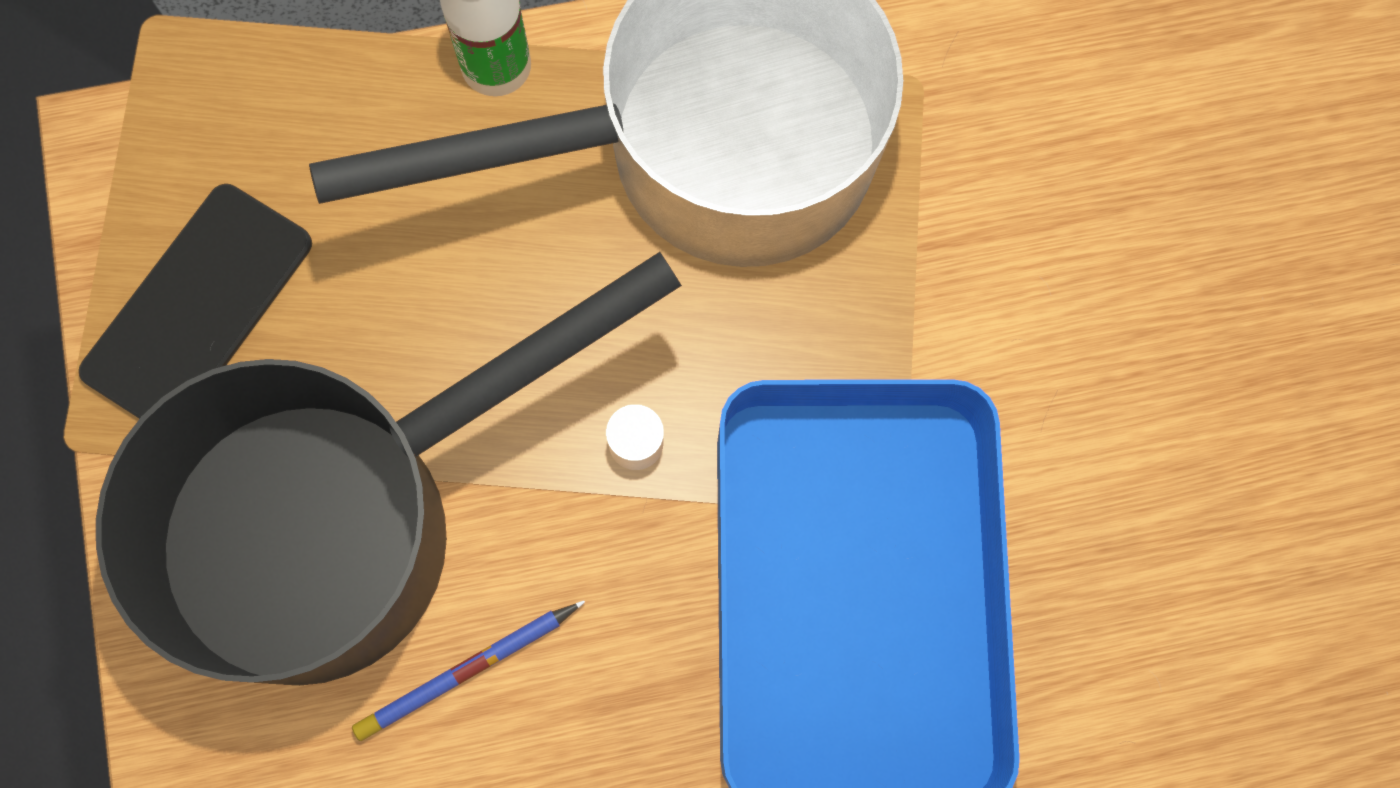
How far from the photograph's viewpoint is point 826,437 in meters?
0.862

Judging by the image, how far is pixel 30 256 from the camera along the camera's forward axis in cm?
162.0

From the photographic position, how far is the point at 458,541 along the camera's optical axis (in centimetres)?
84.7

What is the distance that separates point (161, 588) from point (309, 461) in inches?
4.25

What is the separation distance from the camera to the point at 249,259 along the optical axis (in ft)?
2.876

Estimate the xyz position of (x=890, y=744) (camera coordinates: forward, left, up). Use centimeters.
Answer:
(81.9, -10.8, -19.9)

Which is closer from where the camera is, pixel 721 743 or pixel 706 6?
pixel 721 743

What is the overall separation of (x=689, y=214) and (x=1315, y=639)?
0.440 meters

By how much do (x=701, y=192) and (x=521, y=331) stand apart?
141 millimetres

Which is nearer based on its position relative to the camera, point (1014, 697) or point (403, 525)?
point (1014, 697)

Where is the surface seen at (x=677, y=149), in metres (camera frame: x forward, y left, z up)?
(0.903, 0.014, 0.153)

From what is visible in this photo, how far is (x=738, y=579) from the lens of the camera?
0.840 meters

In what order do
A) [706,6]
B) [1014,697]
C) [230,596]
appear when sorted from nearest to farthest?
1. [1014,697]
2. [230,596]
3. [706,6]

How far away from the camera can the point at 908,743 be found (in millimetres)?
820

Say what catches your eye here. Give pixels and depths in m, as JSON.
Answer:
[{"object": "pen", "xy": [462, 672], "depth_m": 0.819}, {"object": "phone", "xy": [197, 300], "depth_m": 0.870}]

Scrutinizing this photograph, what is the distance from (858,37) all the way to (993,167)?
4.78 inches

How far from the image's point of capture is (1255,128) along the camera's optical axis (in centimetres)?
92.0

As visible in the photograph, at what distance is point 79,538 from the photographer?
5.068 ft
